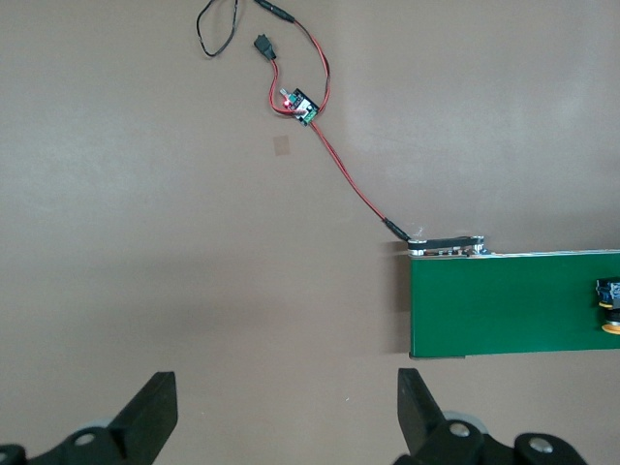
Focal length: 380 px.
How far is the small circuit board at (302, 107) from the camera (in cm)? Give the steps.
Actual size ~ 6.4 cm
Edges: (284, 89), (313, 118)
Apparent size = sqrt((313 - 284)**2 + (118 - 89)**2) = 41 px
Depth = focal length * actual size / apparent size = 380 * 6.4 / 41 = 59.3 cm
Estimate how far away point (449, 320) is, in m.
0.553
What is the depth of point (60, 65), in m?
0.573
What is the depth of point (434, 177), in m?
0.596
